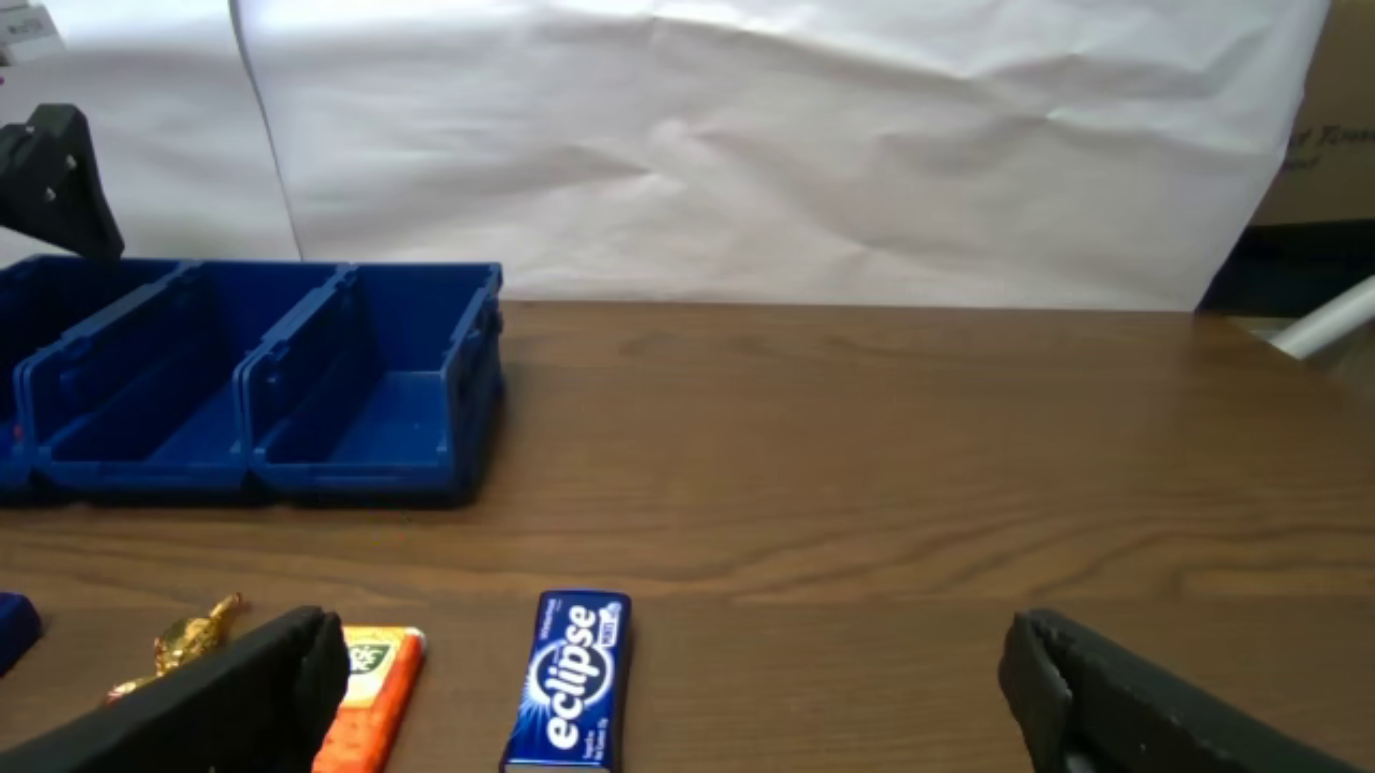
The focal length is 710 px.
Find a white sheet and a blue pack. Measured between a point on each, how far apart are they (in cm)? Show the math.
White sheet: at (856, 151), depth ~ 56.3 cm
Blue pack: at (566, 737), depth ~ 24.2 cm
Offset across the image ~ 36.0 cm
Depth offset = 56.3 - 24.2 = 32.1 cm
Distance = sqrt(offset across the image**2 + depth offset**2) = sqrt(36.0**2 + 32.1**2) = 48.2 cm
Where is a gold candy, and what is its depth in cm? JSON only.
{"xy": [194, 636], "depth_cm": 28.5}
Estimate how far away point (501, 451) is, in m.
0.423
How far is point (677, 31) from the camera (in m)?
0.512
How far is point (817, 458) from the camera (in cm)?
42.7
